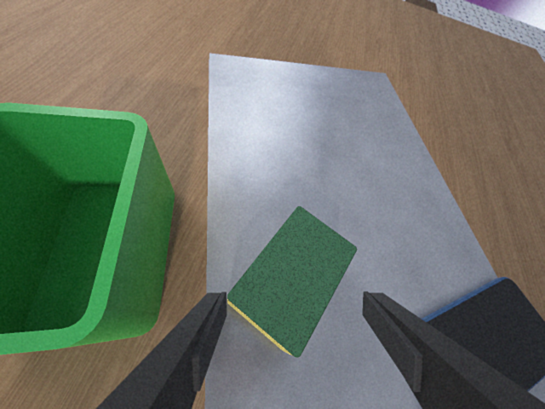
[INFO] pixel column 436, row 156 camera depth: 12 in
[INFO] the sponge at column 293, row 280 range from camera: 6 in
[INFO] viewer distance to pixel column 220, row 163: 10 in
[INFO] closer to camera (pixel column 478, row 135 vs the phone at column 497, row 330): the phone at column 497, row 330
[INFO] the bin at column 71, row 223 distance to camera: 7 in
